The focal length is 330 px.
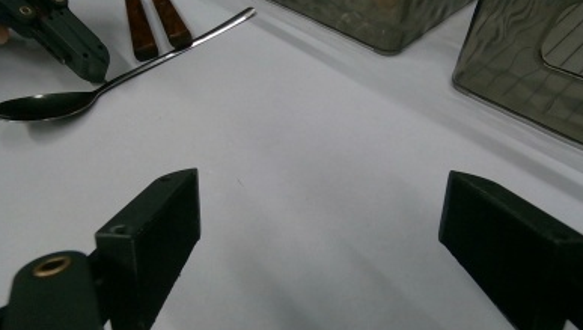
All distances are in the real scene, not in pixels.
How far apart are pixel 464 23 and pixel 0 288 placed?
29.9cm

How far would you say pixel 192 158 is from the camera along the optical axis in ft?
0.558

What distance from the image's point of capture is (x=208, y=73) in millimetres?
216

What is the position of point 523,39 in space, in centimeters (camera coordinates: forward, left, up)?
(14.8, -10.5, 5.7)

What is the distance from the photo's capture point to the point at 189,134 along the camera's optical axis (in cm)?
18.1

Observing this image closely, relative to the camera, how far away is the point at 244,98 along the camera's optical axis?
19.6cm

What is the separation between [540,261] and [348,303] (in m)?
0.070

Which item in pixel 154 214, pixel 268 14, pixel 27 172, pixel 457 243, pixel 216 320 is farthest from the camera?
pixel 268 14

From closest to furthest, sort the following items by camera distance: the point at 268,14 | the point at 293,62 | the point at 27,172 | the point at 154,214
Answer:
the point at 154,214 → the point at 27,172 → the point at 293,62 → the point at 268,14

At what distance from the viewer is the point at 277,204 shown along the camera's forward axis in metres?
0.149

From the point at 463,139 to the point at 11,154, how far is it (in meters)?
0.246

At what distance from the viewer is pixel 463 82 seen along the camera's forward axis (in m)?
0.183

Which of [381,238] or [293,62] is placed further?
[293,62]

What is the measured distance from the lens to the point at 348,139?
170mm

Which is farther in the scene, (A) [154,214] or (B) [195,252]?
(B) [195,252]

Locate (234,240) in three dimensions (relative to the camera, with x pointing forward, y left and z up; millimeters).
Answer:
(140, 24, -32)

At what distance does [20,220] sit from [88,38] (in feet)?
0.379

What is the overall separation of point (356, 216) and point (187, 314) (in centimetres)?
7.8

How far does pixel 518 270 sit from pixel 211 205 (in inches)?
4.64

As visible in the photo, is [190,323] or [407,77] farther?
[407,77]

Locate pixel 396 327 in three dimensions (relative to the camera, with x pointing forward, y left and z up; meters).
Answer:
(0.114, -0.037, -0.056)

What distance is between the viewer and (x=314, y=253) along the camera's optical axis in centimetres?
13.3

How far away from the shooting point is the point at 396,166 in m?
0.157
